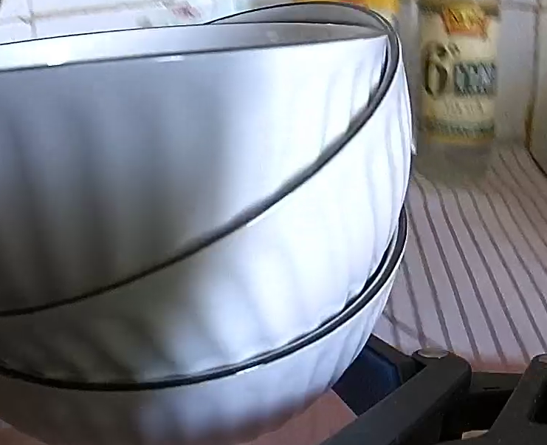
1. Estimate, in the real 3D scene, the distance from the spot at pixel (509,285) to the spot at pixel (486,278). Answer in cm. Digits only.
1.4
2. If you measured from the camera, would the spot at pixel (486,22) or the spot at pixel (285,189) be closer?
spot at pixel (285,189)
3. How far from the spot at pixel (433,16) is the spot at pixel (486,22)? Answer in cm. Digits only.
3.9
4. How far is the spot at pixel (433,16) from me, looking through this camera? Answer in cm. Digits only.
35.5
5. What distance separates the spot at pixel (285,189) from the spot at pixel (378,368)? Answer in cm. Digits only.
5.2
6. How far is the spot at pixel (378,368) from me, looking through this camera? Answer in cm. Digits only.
10.1
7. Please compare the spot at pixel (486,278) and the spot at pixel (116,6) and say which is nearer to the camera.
spot at pixel (486,278)
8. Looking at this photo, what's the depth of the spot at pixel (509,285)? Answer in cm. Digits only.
28.2
